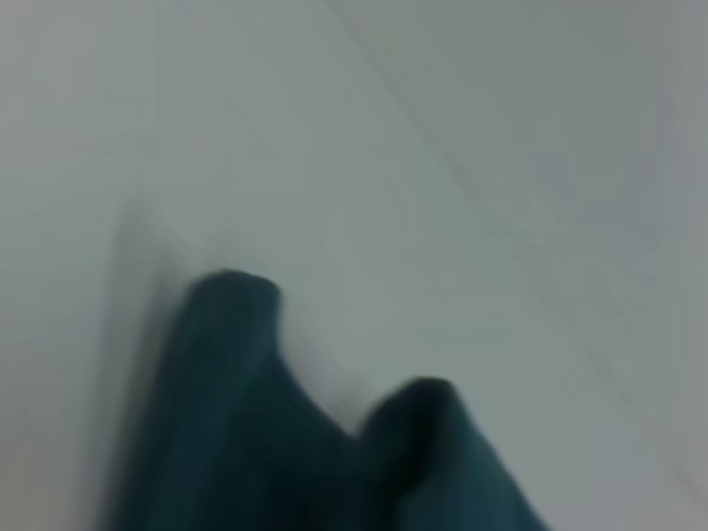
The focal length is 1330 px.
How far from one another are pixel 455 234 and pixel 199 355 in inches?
5.54

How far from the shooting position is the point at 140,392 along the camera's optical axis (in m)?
0.227

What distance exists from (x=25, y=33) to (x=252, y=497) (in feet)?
0.301

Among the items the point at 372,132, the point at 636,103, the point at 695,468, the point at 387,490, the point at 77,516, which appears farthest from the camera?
the point at 636,103

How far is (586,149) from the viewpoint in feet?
1.591

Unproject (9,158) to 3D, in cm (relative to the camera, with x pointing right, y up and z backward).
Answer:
(-5.7, 1.8, -21.8)

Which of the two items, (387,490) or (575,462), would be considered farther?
(575,462)

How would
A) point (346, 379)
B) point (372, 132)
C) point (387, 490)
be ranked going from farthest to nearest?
1. point (372, 132)
2. point (346, 379)
3. point (387, 490)

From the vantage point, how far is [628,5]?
23.84 inches

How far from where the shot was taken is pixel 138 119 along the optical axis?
25.4 centimetres

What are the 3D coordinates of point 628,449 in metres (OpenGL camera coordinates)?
(0.083, -0.056, -0.417)

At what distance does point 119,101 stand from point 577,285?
0.216 metres

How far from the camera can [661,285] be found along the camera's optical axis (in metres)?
0.505

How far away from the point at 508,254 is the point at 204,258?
0.152 metres

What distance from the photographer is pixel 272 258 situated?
27.8 centimetres

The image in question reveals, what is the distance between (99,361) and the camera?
22.0 cm

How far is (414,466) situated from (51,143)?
86mm

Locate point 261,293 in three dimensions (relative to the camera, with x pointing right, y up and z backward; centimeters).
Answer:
(-1.8, -0.5, -25.5)

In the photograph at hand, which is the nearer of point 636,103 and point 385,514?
point 385,514

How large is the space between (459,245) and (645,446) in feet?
0.360

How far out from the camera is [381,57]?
14.22 inches

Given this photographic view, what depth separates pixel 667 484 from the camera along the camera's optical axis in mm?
436

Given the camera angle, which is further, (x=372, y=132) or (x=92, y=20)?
(x=372, y=132)
